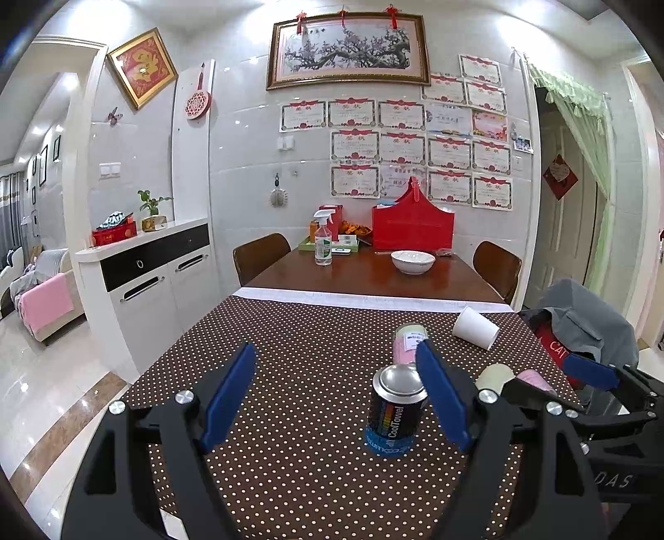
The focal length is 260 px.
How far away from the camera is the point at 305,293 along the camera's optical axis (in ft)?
2.416

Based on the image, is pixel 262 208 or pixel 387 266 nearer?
pixel 387 266

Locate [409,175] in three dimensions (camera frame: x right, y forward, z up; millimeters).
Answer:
(418, 1300, 566)

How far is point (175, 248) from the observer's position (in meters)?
1.263

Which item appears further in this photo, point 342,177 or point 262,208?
point 262,208

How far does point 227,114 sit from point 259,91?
0.264 metres

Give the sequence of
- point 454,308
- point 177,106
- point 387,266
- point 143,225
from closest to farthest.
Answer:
point 454,308 < point 387,266 < point 143,225 < point 177,106

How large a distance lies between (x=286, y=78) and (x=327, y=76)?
0.830 feet

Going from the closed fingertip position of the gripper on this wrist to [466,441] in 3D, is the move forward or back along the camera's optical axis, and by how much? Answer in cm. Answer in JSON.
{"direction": "back", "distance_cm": 7.1}

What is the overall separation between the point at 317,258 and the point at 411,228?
509 mm

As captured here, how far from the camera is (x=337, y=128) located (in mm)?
1272

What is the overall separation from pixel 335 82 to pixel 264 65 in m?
0.508

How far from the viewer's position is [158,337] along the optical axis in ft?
3.693

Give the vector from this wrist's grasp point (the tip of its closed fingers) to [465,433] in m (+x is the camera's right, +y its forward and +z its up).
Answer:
(0.042, -0.068, -0.015)

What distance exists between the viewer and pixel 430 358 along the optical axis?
0.099 meters

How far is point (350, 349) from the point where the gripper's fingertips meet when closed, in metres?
0.369

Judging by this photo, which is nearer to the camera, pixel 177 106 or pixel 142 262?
pixel 142 262

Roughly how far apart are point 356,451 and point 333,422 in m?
0.059

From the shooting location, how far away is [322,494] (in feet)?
0.681

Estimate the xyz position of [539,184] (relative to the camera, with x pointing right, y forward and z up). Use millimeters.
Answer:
(1294, 1143, 591)

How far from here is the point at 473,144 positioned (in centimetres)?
116.4

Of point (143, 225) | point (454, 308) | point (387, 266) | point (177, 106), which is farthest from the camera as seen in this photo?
point (177, 106)

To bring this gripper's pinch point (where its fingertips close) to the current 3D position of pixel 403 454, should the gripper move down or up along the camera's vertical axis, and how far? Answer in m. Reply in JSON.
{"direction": "down", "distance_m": 0.187}

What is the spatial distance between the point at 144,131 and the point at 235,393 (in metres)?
1.872

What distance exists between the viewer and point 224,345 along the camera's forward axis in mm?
483

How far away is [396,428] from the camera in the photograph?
0.235 m

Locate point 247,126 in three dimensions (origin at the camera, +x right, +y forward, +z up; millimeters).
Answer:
(-546, 1332, 951)
